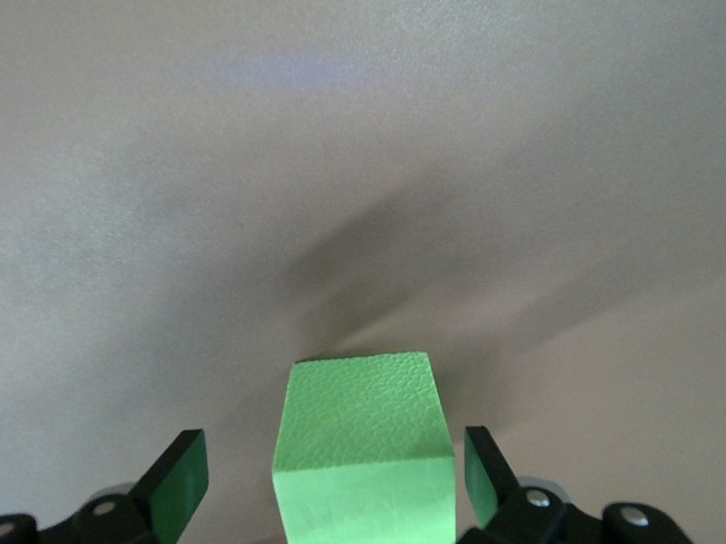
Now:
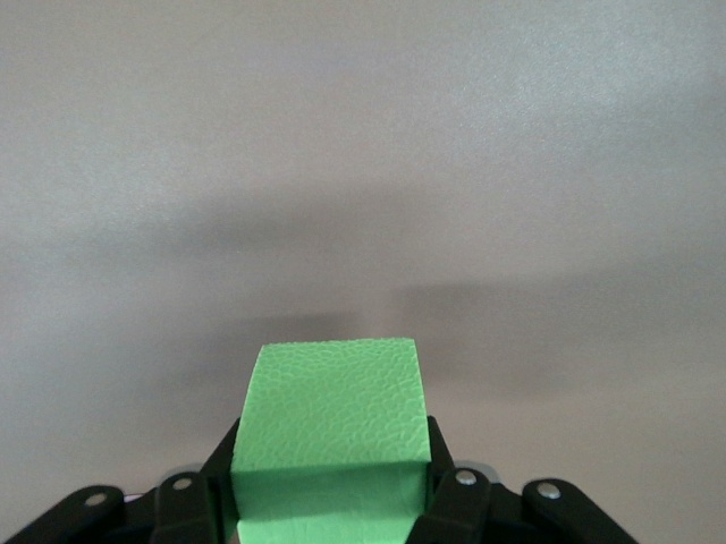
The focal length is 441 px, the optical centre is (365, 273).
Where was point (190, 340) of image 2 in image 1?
[132, 394]
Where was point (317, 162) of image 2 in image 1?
[170, 97]
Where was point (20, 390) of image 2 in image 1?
out of view
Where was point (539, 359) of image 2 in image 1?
[584, 251]
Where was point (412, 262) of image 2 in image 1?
[363, 186]
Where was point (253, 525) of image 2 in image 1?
moved
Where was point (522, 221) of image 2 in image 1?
[494, 64]
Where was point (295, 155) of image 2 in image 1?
[136, 100]
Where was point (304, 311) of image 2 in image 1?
[252, 306]
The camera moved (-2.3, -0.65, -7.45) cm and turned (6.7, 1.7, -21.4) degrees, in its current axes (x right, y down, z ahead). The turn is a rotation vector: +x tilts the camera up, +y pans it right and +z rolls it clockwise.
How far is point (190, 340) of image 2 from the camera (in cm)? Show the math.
Match in image 1: (132, 394)
Lens distortion: small
Without the rotation = (132, 394) rotated by (-6.7, -1.7, 21.4) degrees = (69, 351)
Parallax in x = 69 - 190 = -121 px
Pixels from centre = 69 - 365 = -296 px
Depth = (focal length * move right - pixels from centre * move ahead) / parallax = (441 * (-2.3) - (-296) * (-7.45)) / (-121) = (-1014.3 - 2205.2) / (-121) = -3219.5 / (-121) = 26.6 cm
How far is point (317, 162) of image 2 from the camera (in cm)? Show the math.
Match in image 1: (170, 97)
Lens distortion: small
Without the rotation = (170, 97) rotated by (-6.7, -1.7, 21.4) degrees = (230, 94)
Parallax in x = 230 - 317 = -87 px
Pixels from centre = 230 - 365 = -135 px
Depth = (focal length * move right - pixels from centre * move ahead) / parallax = (441 * (-2.3) - (-135) * (-7.45)) / (-87) = (-1014.3 - 1005.75) / (-87) = -2020.05 / (-87) = 23.2 cm
